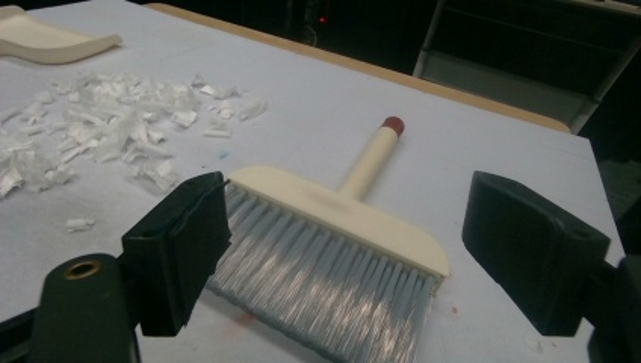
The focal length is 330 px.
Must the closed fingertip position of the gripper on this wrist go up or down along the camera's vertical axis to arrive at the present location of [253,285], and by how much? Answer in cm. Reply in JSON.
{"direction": "down", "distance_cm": 5.1}

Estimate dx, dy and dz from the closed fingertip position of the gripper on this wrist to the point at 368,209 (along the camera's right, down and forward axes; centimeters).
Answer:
(2.4, 1.3, 11.5)

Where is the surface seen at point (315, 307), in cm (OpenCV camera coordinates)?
(-0.3, 6.9, 17.8)

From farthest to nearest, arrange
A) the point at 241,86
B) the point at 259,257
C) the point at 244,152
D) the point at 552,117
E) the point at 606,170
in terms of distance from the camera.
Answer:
the point at 606,170 > the point at 552,117 > the point at 241,86 > the point at 244,152 > the point at 259,257

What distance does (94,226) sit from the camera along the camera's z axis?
21.5 cm

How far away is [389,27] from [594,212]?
164.1cm

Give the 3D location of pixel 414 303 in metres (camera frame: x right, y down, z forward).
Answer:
(0.054, 0.069, 0.186)

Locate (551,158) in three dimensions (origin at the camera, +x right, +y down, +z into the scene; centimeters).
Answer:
(25.6, -2.6, 36.2)

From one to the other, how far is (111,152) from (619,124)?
186.4 cm

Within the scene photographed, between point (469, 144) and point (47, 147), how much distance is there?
0.40 metres

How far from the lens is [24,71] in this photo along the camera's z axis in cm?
35.7

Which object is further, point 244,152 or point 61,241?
point 244,152

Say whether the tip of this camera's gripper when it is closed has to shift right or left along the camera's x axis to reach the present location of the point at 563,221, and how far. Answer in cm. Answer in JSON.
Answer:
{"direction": "right", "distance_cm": 4.2}

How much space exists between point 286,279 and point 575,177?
328 mm

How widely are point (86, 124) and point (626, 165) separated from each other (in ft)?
7.67

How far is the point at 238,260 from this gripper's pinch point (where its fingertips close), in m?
0.11

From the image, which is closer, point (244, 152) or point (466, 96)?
point (244, 152)

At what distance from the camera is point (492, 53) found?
1.48 m

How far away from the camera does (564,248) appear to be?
0.07 meters

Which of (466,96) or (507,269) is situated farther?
(466,96)

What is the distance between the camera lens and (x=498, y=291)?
0.716ft

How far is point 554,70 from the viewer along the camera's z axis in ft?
4.55

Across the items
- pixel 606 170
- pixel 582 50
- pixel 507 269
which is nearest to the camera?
pixel 507 269

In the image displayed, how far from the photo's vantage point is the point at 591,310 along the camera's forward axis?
6.5 centimetres

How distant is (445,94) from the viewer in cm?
49.9

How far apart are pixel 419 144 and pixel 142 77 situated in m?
0.33

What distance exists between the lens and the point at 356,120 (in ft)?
1.21
